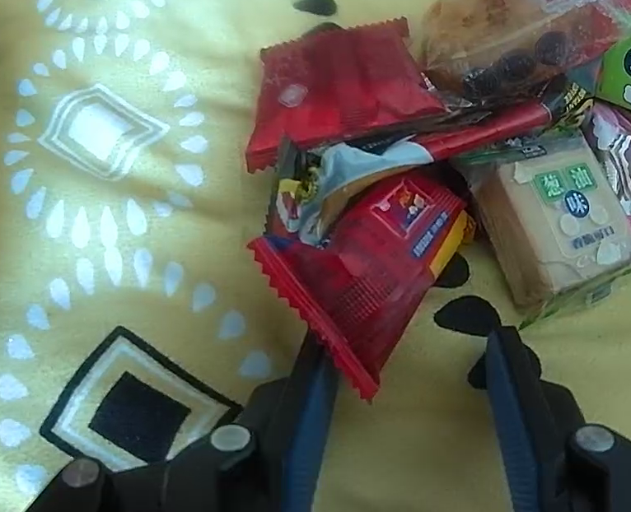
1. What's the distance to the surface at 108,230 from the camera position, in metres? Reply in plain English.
In camera coordinates, the surface at 108,230 has a depth of 0.132 m.
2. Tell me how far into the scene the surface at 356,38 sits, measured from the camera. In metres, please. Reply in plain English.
The surface at 356,38 has a depth from the camera of 0.156 m.
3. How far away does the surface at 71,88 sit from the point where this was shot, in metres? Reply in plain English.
The depth of the surface at 71,88 is 0.155 m.
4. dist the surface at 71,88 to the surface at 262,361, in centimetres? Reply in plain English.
The 3D distance between the surface at 71,88 and the surface at 262,361 comes to 11.6 cm.
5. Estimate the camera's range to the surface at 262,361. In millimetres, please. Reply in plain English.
Seen from the camera, the surface at 262,361 lies at a depth of 119 mm.
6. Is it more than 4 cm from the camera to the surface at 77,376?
yes
